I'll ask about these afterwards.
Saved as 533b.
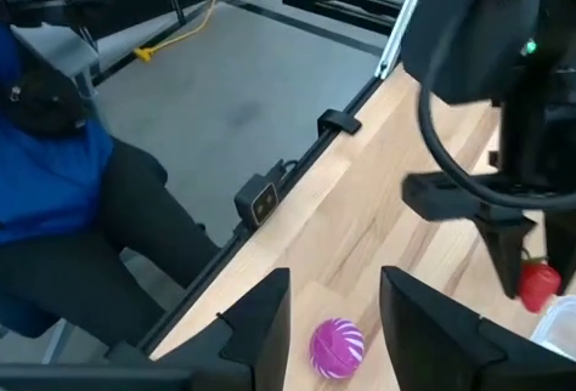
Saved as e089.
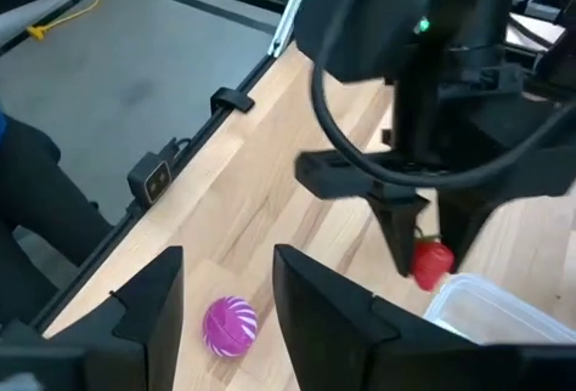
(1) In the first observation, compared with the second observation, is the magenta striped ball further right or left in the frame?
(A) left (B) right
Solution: B
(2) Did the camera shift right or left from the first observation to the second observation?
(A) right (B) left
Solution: A
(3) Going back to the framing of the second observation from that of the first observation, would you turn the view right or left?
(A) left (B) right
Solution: B
